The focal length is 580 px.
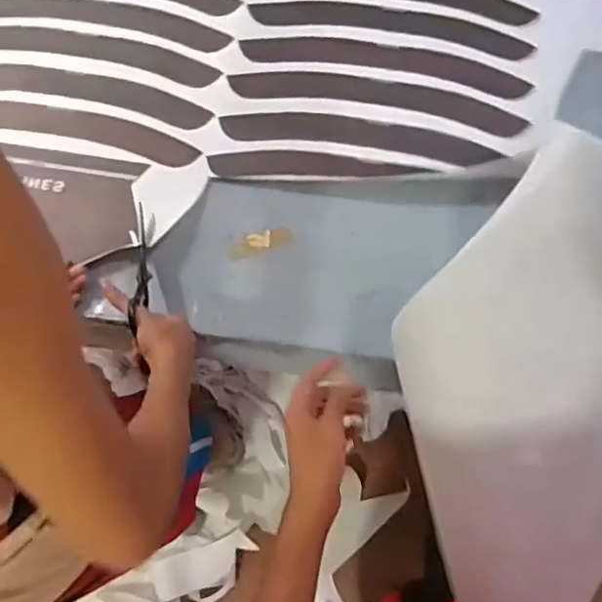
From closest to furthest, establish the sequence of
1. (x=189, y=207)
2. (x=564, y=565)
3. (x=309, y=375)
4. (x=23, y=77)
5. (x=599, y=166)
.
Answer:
(x=599, y=166) < (x=564, y=565) < (x=309, y=375) < (x=189, y=207) < (x=23, y=77)

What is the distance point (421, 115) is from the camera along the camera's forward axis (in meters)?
0.851

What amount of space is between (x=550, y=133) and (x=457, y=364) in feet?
0.573

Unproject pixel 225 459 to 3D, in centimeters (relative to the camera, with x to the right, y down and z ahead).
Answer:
(-16.2, 35.8, 131.4)

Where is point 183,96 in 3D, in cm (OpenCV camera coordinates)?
(-17.2, -30.9, 91.9)

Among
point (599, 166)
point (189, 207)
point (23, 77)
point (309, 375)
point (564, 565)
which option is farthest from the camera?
point (23, 77)

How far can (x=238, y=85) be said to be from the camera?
0.916 m

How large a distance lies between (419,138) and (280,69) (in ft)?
0.804

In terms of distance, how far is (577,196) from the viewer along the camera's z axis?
0.377 meters

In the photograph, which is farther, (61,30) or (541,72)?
(61,30)

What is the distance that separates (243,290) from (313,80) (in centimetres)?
35.2

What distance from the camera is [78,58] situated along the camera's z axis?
97.8cm

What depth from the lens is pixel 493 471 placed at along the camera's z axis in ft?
1.392

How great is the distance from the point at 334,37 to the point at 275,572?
80.9 centimetres

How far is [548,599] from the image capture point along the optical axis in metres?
0.474

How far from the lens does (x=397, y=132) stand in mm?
851

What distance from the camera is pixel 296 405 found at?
522 millimetres

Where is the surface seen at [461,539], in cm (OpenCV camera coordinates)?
(14.1, 20.6, 48.1)

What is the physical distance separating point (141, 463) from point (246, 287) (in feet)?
1.398

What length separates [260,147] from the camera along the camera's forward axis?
88.2 centimetres

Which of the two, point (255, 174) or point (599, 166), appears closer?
point (599, 166)

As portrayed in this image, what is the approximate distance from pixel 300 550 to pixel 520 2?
2.936ft

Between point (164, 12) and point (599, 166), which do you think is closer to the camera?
point (599, 166)
